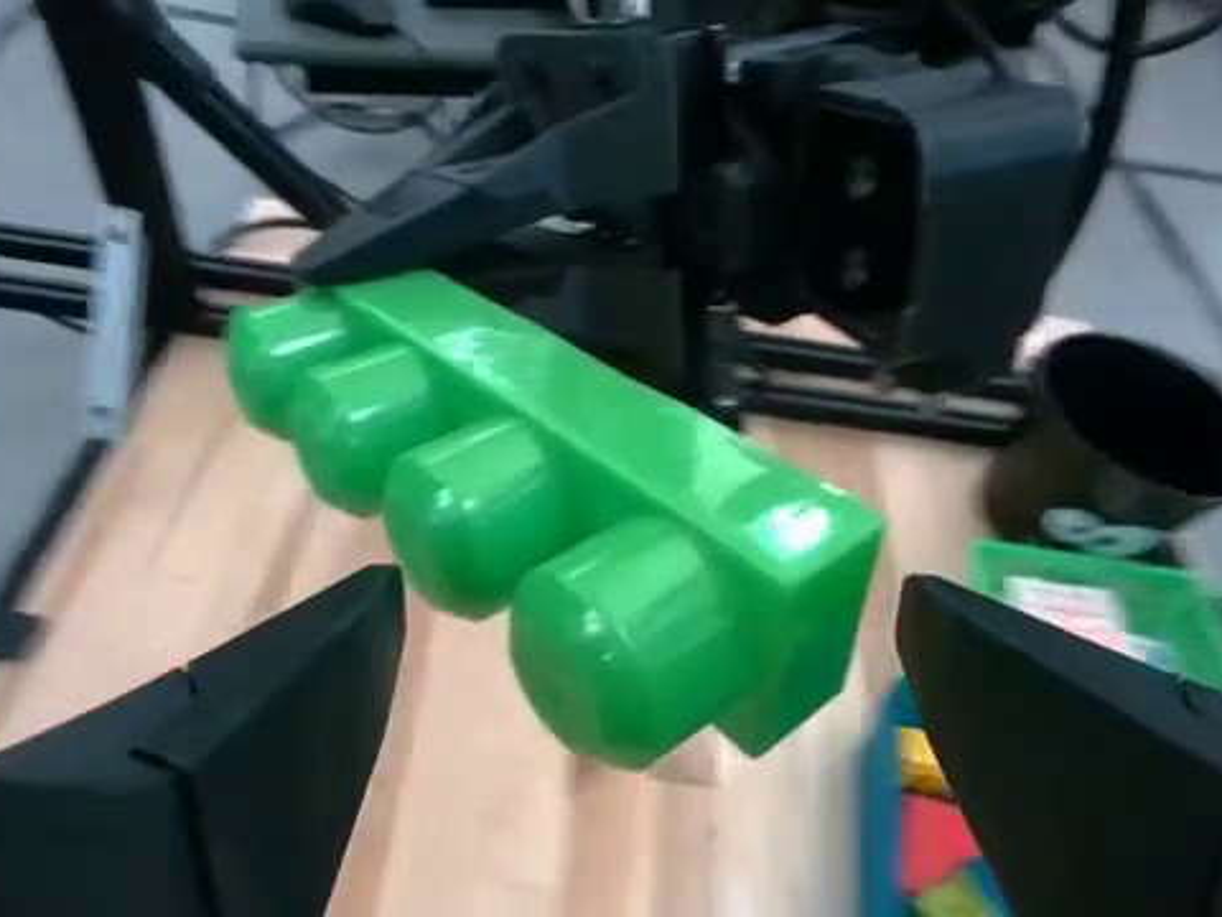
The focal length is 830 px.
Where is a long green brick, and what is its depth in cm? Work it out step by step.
Location: (579, 505)
Edges: (474, 618), (608, 369)
Apparent size = sqrt((608 - 474)**2 + (618 - 369)**2) = 283 px
Real size ~ 4.1 cm
Distance from the camera = focal length * real size / apparent size = 830 * 4.1 / 283 = 12.0 cm
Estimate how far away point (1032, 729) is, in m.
0.080
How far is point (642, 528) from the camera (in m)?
0.100
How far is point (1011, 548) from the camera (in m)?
0.525
